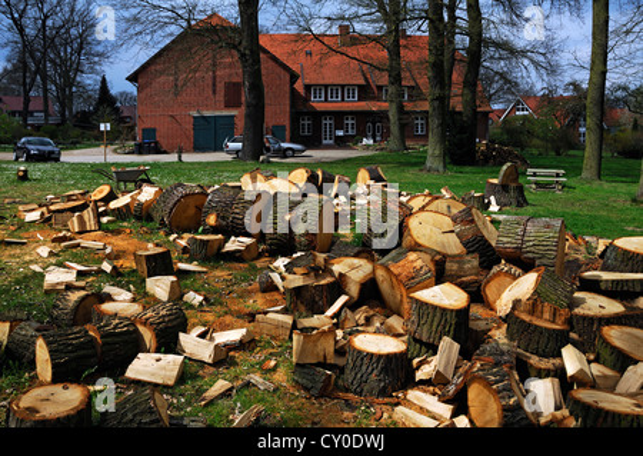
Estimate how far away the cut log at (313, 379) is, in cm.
373.0
